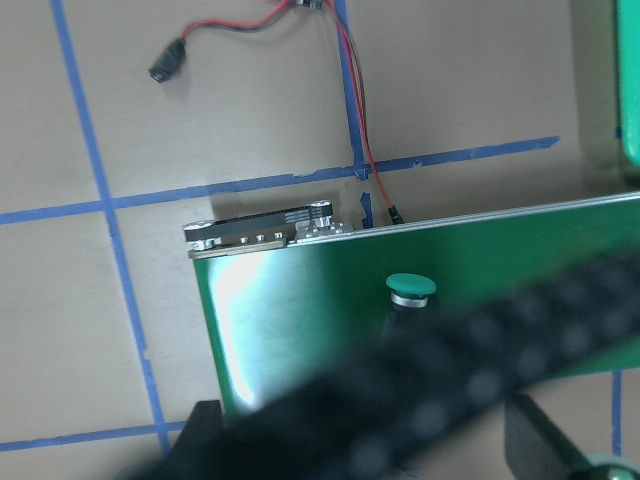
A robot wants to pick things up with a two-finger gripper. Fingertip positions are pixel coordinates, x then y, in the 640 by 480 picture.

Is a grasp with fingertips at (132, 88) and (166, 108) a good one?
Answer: No

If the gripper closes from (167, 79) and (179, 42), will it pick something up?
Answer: No

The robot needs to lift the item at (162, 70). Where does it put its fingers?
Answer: [[155, 47], [190, 76]]

